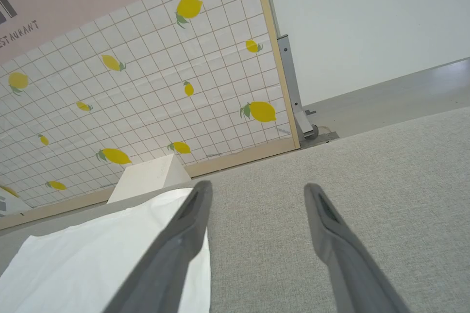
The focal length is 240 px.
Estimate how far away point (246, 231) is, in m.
0.279
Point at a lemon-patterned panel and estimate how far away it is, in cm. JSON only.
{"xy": [158, 89], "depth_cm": 77.5}
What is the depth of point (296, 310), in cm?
20.1
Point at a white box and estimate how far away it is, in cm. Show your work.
Location: (148, 179)
Edge pixels: (116, 185), (183, 166)
Apparent size = √((183 − 116)² + (185 − 166)²) = 70 px
Actual size ≈ 25.6 cm
Depth = focal length × actual size / apparent size = 240 × 25.6 / 70 = 87.8 cm
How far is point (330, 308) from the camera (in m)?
0.195
